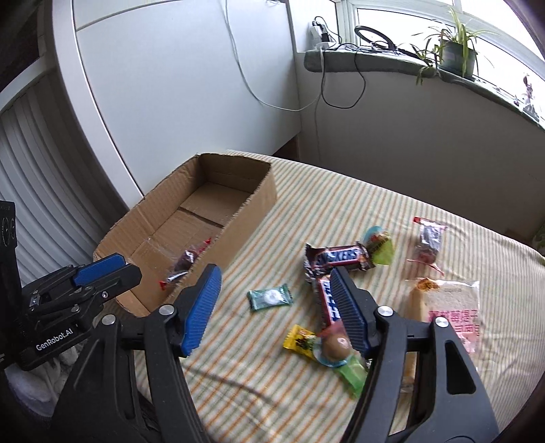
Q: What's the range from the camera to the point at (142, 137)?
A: 12.3 inches
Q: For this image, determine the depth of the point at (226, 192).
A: 14.1 inches
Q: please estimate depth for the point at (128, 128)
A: 11.0 inches
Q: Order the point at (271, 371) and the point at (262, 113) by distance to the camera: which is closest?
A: The point at (271, 371)
